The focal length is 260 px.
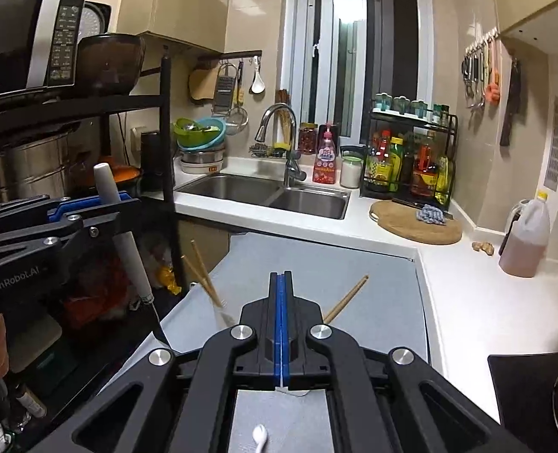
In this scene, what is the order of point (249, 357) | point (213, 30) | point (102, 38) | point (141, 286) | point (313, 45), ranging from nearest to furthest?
point (249, 357) → point (141, 286) → point (102, 38) → point (213, 30) → point (313, 45)

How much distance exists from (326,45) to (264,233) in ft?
3.393

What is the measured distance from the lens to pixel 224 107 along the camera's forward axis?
49.96 inches

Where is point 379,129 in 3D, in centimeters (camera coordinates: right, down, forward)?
(43.8, -41.7, 102.5)

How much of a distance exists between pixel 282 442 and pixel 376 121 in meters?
1.143

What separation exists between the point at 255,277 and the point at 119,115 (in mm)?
837

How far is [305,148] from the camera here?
123.0 centimetres

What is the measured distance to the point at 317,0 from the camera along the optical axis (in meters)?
1.007

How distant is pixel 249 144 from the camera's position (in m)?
1.318

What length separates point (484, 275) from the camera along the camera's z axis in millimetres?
528

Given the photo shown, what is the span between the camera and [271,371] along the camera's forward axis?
66mm

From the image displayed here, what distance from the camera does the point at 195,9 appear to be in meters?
0.833

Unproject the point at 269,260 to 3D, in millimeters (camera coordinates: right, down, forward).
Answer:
(-25, 88, 670)

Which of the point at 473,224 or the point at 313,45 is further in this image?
the point at 313,45

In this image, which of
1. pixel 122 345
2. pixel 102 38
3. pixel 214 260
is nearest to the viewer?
pixel 102 38

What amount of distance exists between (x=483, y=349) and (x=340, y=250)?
1.549 feet

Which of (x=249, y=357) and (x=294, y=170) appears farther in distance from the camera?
(x=294, y=170)

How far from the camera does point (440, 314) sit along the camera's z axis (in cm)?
41.7

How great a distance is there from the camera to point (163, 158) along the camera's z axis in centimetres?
78.1

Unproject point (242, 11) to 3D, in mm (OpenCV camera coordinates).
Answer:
(-197, -1134, 1032)

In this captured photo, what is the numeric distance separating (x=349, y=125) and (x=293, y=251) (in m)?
0.824

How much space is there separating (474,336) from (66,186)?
3.226ft

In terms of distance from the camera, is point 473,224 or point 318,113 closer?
point 473,224
